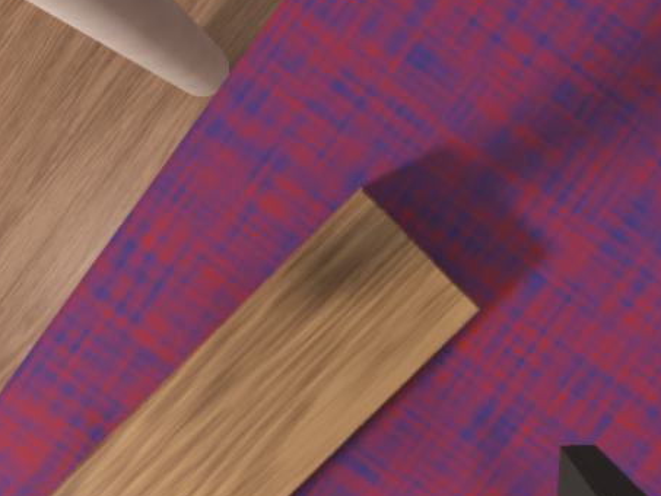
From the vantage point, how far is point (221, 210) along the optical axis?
16.2cm

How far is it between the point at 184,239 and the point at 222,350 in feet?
0.110

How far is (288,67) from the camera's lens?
15.8 centimetres

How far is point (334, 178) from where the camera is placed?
161 mm

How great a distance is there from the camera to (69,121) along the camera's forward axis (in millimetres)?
1055

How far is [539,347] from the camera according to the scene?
0.538 feet

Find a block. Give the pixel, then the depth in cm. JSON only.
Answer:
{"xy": [266, 396], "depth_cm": 14.5}

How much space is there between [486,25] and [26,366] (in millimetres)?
145

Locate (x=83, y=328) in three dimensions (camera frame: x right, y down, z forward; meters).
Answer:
(-0.062, 0.020, 0.166)

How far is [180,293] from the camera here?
0.540 ft

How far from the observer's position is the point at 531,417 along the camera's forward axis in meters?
0.166

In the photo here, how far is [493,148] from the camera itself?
15.9 cm

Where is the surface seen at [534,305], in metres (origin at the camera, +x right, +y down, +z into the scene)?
(0.053, 0.015, 0.163)
